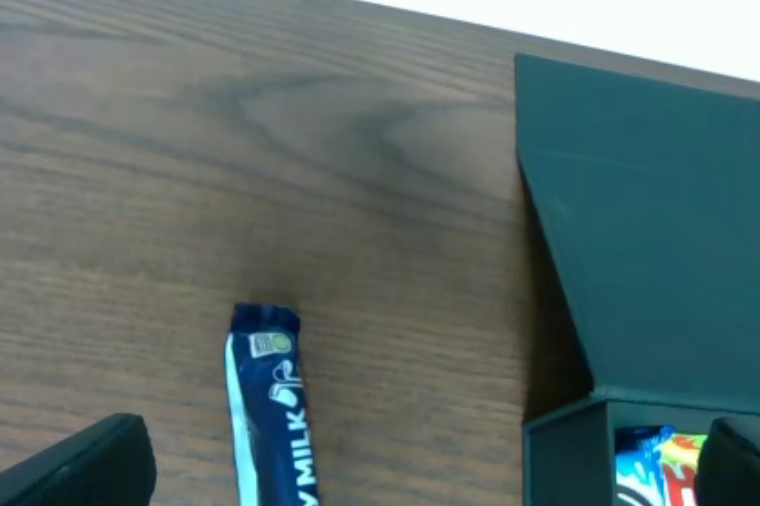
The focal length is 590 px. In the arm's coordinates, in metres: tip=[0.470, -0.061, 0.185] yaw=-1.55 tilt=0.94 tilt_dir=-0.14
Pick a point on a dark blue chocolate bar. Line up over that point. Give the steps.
Dark blue chocolate bar: pixel (264, 384)
Spot straight below the gripper: (324, 503)
Offset right in the image ≈ -0.031 m
Offset up in the image ≈ 0.045 m
Image right, in the arm's axes = (cos(yaw), sin(yaw)) = (cos(-1.55), sin(-1.55)) = (0.021, -1.000)
Image up, in the arm's axes = (-sin(yaw), cos(yaw)) = (1.000, 0.021)
Move = offset right × image right + offset up × image up = -0.031 × (0.021, -1.000) + 0.045 × (1.000, 0.021) = (0.044, 0.032) m
Target = tip + move = (0.470, -0.061) + (0.044, 0.032) = (0.514, -0.029) m
Distance to move = √(0.044² + 0.032²) = 0.054 m
Lined up before moving (within 0.02 m)? 0.054 ≥ 0.02, so no
